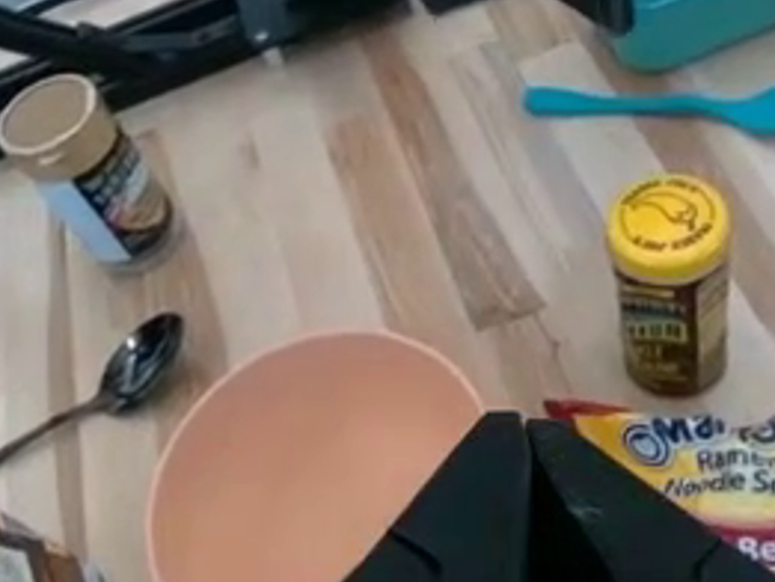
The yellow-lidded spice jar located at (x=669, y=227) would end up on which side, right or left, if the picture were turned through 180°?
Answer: left
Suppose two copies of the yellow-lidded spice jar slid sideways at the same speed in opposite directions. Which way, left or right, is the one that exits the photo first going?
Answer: right
